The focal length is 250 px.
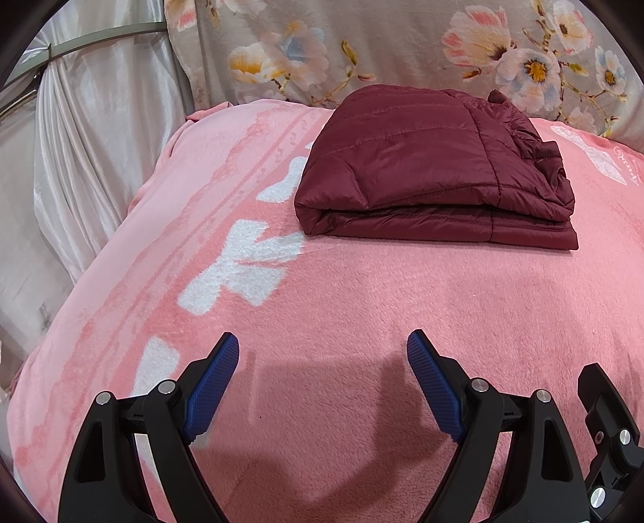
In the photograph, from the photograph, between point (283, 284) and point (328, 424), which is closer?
point (328, 424)

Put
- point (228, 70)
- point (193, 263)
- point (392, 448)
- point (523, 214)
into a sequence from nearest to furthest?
point (392, 448) → point (523, 214) → point (193, 263) → point (228, 70)

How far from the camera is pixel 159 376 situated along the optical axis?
0.134 metres

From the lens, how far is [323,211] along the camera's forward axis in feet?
0.623

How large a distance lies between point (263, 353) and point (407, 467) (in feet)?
0.335

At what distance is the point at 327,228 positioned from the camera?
198 mm

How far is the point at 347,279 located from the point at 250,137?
370mm

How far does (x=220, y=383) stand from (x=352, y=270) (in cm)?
11.5

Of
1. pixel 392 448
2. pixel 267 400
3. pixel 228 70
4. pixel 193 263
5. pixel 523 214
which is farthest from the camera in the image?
pixel 228 70

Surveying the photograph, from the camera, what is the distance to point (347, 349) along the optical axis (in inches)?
5.27

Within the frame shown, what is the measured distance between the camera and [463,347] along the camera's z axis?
0.117 meters

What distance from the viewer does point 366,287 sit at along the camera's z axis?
0.161 metres

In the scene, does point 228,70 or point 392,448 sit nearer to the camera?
point 392,448

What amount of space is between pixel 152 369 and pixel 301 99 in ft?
2.244

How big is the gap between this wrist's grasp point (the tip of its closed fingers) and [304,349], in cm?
1.7

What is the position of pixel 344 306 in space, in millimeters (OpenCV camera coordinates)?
(13, 23, 154)

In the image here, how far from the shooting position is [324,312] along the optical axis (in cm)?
15.4

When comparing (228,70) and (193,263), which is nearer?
(193,263)

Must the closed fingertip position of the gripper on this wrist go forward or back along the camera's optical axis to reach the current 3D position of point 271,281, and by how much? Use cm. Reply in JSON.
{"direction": "forward", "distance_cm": 5.0}

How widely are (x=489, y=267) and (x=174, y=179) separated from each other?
1.577 feet

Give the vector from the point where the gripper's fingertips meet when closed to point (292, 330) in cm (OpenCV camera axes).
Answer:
(-1.9, 0.2, 1.8)

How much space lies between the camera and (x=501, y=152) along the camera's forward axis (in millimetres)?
144

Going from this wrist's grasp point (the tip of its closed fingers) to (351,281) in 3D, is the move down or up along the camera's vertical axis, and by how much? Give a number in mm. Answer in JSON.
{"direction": "up", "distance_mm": 27}

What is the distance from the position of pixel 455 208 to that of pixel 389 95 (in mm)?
166

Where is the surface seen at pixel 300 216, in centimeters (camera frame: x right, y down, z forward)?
(-1.8, -4.2, 19.4)

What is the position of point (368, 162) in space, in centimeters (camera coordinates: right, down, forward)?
(3.3, -7.9, 17.0)

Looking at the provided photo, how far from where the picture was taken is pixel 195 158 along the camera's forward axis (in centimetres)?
39.3
